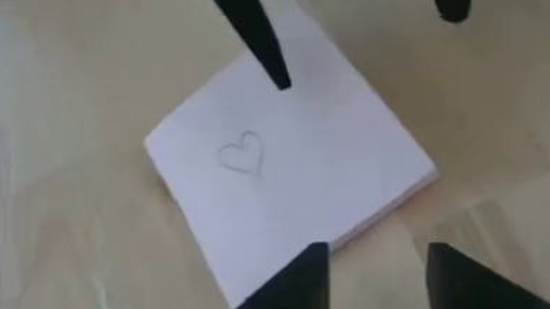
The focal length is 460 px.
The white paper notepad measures 7.2 cm across.
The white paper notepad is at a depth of 14.5 cm.
